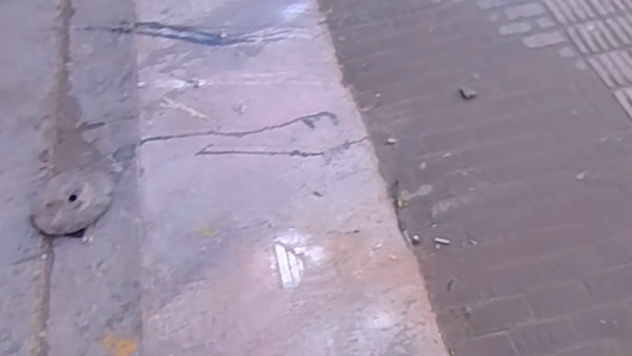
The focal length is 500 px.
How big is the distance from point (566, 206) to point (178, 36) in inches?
69.69

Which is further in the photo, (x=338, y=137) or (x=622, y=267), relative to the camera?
(x=338, y=137)

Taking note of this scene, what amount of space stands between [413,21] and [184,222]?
1.347 meters

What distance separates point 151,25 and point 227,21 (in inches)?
13.42

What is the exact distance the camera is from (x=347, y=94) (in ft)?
7.034

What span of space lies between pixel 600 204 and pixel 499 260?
432mm

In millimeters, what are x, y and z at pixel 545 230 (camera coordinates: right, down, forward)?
(789, 178, 1729)

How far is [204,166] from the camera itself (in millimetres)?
1862

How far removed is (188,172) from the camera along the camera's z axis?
72.33 inches

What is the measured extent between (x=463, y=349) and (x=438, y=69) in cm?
113.6

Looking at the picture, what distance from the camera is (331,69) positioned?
7.331ft

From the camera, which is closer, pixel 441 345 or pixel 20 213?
pixel 441 345

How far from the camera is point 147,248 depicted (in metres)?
1.651

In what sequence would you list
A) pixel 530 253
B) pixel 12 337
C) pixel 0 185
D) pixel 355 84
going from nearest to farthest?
pixel 12 337
pixel 530 253
pixel 0 185
pixel 355 84

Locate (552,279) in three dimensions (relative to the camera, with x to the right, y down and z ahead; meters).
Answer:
(0.765, 0.328, 1.631)

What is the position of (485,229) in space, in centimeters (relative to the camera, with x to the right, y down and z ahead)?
(59.1, 17.8, 175.4)

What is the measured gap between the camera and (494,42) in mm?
2153

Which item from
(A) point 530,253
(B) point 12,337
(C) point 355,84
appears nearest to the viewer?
(B) point 12,337

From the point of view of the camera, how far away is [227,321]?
5.031ft

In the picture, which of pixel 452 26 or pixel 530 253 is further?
pixel 452 26

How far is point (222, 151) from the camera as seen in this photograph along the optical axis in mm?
1909

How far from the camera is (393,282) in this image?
1676 millimetres

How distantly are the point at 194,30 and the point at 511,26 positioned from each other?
4.663ft
